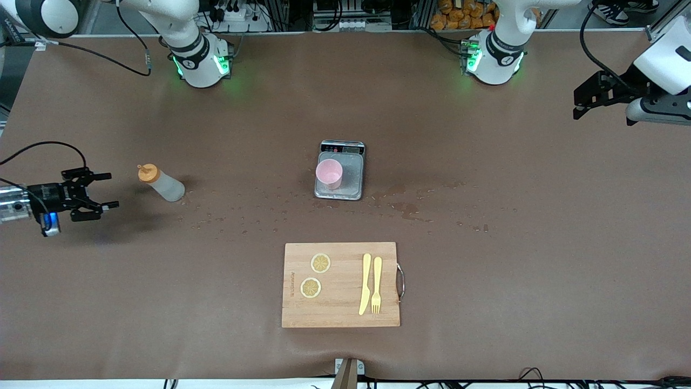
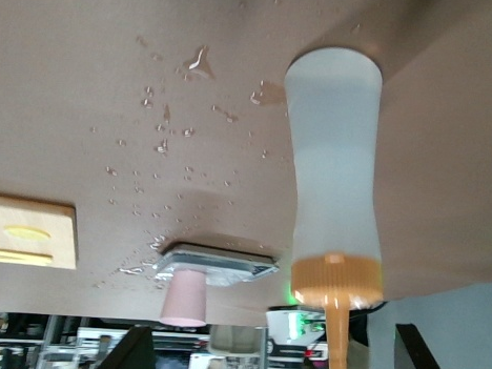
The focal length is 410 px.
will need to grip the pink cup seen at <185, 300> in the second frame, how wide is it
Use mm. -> Roughly 68 mm.
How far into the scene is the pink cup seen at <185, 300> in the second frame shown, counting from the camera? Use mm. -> Roughly 677 mm.
